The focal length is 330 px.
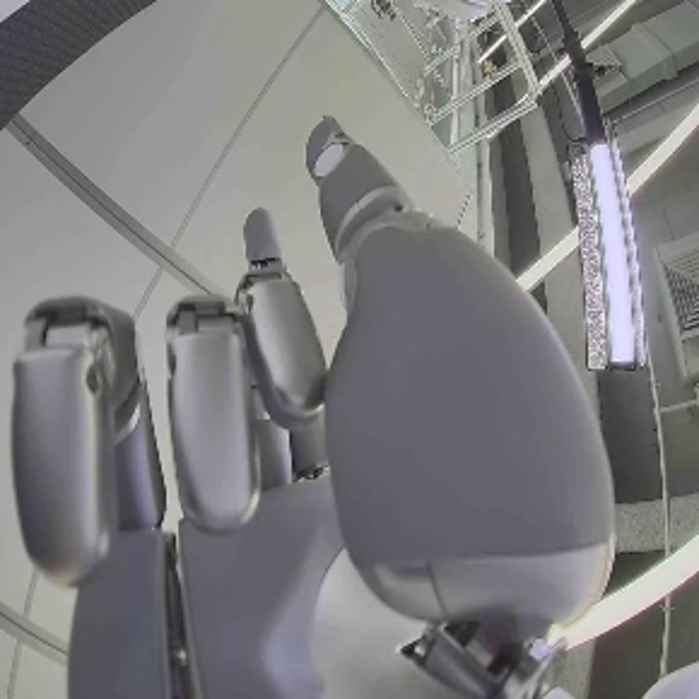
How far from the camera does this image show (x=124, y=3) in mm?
222

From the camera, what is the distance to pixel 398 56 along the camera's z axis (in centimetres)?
242.5

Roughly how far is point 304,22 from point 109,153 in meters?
0.777

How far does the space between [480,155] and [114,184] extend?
285.7cm

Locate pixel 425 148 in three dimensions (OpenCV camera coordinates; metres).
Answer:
(0.355, -0.732, 1.352)

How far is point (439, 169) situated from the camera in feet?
4.685

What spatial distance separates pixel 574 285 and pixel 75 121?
2860 mm

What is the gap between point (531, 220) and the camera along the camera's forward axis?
2.408m

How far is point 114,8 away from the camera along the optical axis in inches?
8.40

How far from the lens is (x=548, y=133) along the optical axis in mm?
2436

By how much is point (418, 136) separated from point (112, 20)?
4.367 feet

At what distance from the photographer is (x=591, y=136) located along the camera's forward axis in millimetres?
502

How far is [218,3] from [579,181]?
43.67 inches

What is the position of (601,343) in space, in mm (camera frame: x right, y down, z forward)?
(457, 8, 494)

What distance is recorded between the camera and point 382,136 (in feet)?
3.957

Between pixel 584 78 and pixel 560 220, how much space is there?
2.097 meters

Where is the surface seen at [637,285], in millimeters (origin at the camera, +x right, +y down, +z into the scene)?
(524, -71, 454)

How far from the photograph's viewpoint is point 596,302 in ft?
1.660
